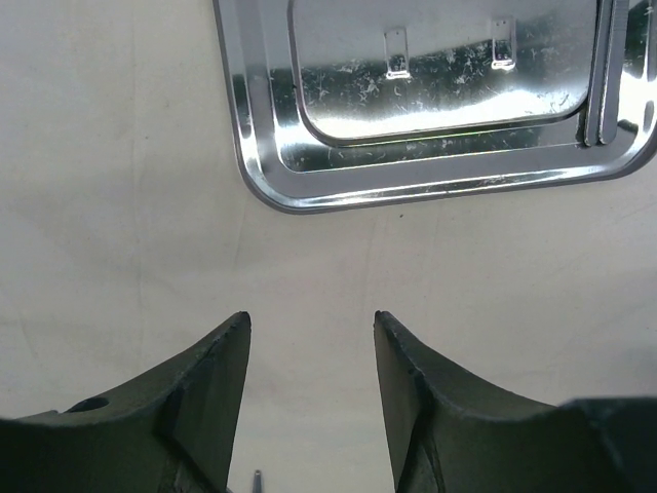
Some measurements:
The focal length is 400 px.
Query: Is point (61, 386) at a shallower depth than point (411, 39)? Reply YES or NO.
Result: NO
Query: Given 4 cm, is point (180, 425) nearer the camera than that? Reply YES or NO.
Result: NO
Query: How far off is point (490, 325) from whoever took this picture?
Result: 25.6 cm
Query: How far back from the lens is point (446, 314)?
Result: 25.2 cm
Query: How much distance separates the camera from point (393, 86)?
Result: 22.0 cm
